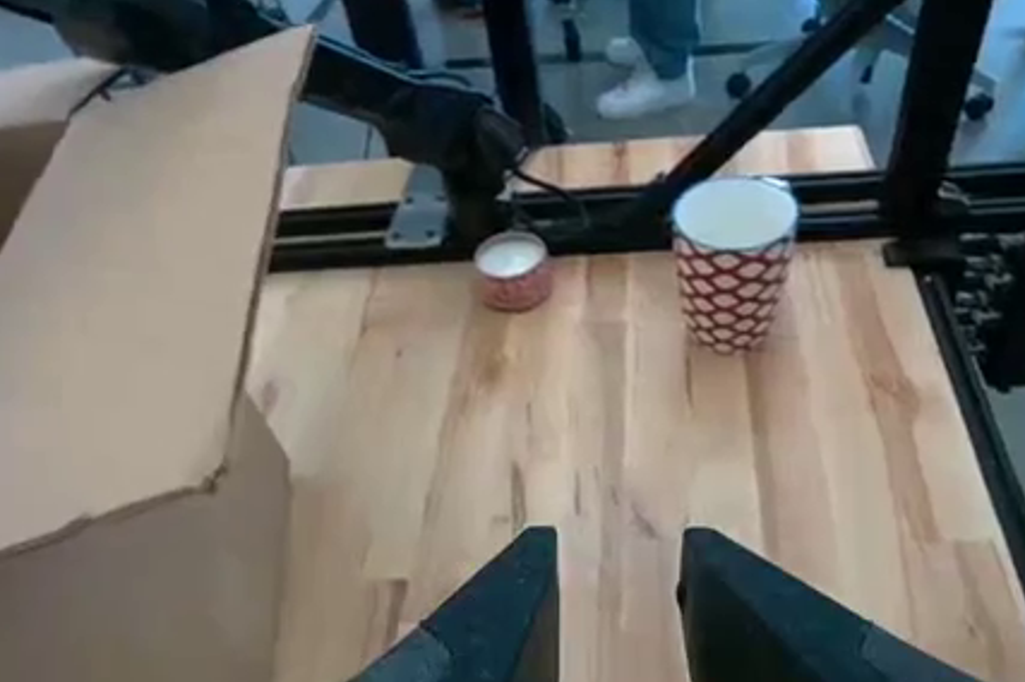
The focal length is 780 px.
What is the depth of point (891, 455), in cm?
51.1
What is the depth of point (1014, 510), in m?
0.473
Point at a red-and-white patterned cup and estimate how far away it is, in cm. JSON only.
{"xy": [735, 212], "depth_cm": 54.4}
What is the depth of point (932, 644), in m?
0.424
